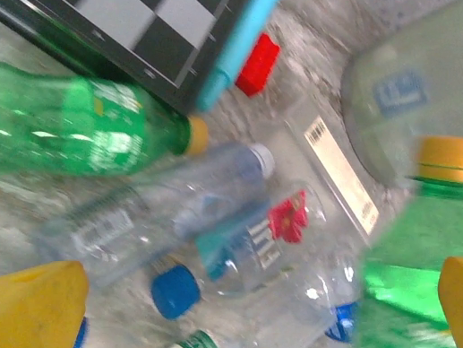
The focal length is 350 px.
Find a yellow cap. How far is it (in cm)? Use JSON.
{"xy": [456, 160], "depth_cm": 12.6}
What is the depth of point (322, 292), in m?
0.292
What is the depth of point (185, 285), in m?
0.232
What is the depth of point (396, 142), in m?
0.416
